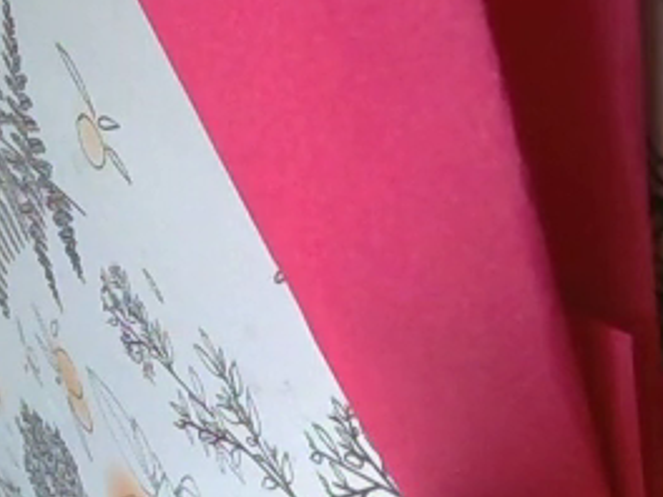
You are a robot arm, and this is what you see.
**Distance between the pink paper near (322, 16) and point (89, 69) please
Reply in plain English.**
Looks like 6.9 cm.

**Determine whether point (89, 69) is located at a distance greater than 20 cm from the camera. (Y/N)**
N.

**distance camera point (526, 269)
Reply in plain English.**
The camera is 6.4 cm from point (526, 269).

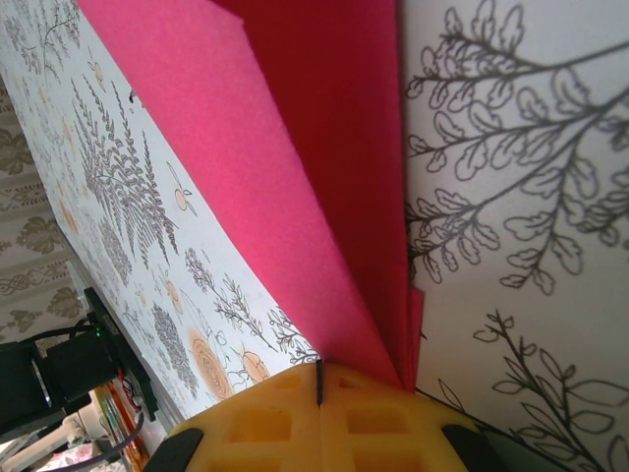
**Distance between point (399, 422) and the stacked pink layers near (324, 177) please
Reply in plain English.**
Looks like 4.6 cm.

**Determine whether the stacked pink layers near (324, 177) is located at a distance greater than 3 cm from the camera. (Y/N)**
Y.

**distance camera point (337, 112)
Reply in plain English.**
The camera is 5.7 cm from point (337, 112).

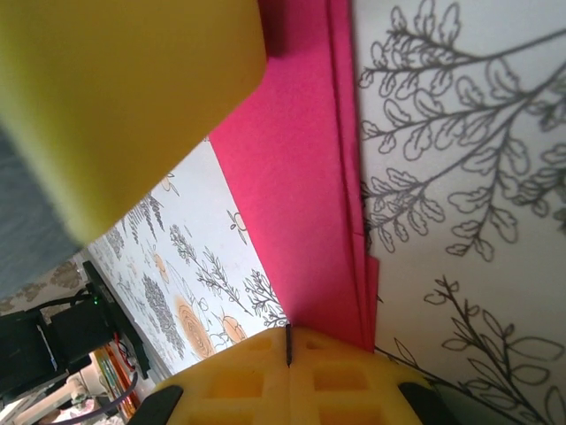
**Distance between the paper near (301, 167) and the large blurred yellow block near (125, 89) please
Reply in plain English.**
Looks like 3.6 cm.

**Determine whether point (188, 274) is located at a distance greater than 20 cm from the camera. (Y/N)**
N.

**distance camera the large blurred yellow block near (125, 89)
Reply in plain English.**
The camera is 3.8 cm from the large blurred yellow block near (125, 89).

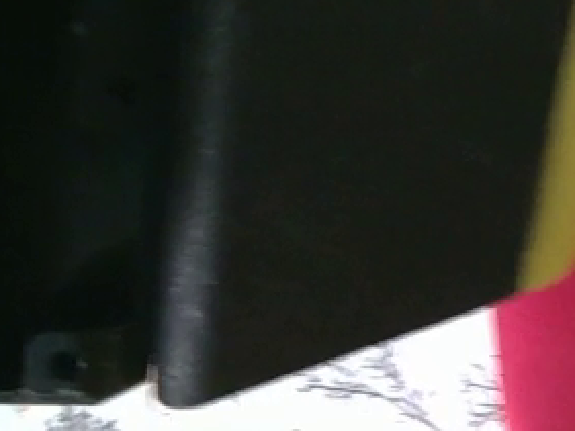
**Distance between point (285, 419) and point (111, 178) please
Reply in plain English.**
Looks like 11.3 cm.

**Determine whether point (571, 80) is located at a distance greater than 10 cm from the camera. (Y/N)**
N.

**distance camera point (111, 178)
Reply in plain English.**
The camera is 7.2 cm from point (111, 178).

